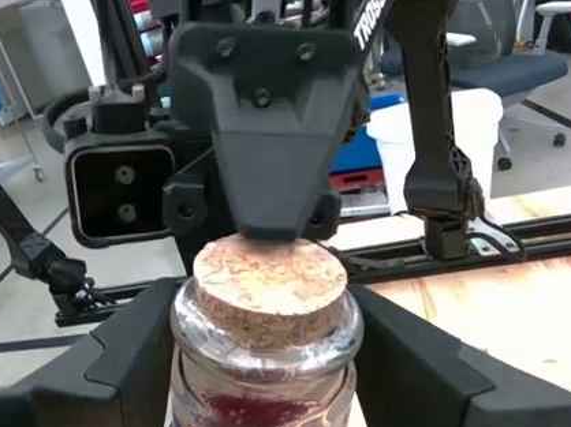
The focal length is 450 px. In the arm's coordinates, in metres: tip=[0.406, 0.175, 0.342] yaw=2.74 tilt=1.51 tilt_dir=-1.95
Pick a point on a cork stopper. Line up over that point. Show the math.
Cork stopper: pixel (269, 284)
Where the gripper would land: (263, 300)
Error right in the picture ≈ 0.004 m
Error up in the picture ≈ -0.019 m, after correcting for the viewing angle (in raw pixels, the point is above the landing spot)
Picture right, in the arm's axes = (cos(yaw), sin(yaw)) = (cos(2.74), sin(2.74)) = (-0.920, 0.391)
Picture up, in the arm's axes = (-sin(yaw), cos(yaw)) = (-0.391, -0.920)
Move = error right · picture right + error up · picture up = 0.004 · (-0.920, 0.391) + (-0.019) · (-0.391, -0.920) = (0.004, 0.019) m
New position = tip + move = (0.406, 0.175) + (0.004, 0.019) = (0.410, 0.194) m
Length of the move = √(0.004² + 0.019²) = 0.019 m
Lined up before moving (within 0.02 m)? 0.019 < 0.02, so yes
